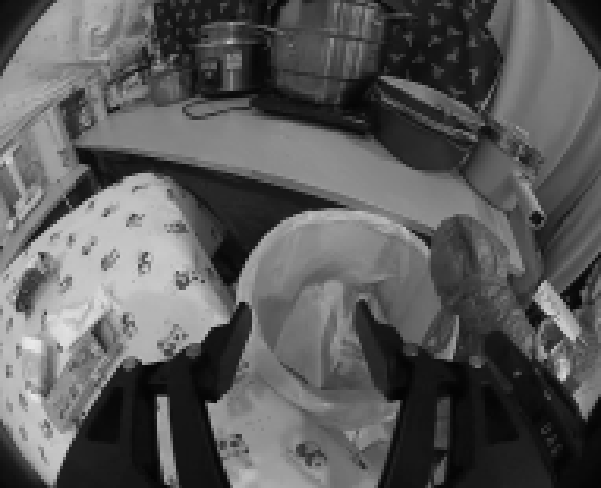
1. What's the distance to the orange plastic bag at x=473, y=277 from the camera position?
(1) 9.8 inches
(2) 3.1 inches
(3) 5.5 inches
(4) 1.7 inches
3
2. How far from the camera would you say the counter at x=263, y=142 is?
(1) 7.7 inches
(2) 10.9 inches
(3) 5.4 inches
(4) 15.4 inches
4
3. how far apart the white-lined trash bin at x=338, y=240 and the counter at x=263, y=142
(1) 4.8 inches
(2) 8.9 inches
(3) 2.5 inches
2
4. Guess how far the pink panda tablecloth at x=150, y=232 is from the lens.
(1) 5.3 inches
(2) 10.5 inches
2
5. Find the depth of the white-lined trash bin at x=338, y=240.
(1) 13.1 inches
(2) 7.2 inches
1
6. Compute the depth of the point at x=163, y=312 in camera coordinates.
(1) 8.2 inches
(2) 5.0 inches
1
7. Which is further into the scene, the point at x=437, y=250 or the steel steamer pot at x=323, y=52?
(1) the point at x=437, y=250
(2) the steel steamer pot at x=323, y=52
2
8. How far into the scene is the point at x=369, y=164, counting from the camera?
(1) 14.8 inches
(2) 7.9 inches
1
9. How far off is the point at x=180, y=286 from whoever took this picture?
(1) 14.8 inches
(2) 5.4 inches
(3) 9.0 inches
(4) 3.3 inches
3
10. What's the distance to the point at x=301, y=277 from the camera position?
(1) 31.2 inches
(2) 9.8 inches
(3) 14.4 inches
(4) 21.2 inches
3
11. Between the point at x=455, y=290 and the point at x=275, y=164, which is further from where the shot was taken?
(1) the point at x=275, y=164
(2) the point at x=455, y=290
1
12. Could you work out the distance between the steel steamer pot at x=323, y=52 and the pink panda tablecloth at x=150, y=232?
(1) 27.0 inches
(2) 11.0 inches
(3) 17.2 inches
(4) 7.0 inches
3
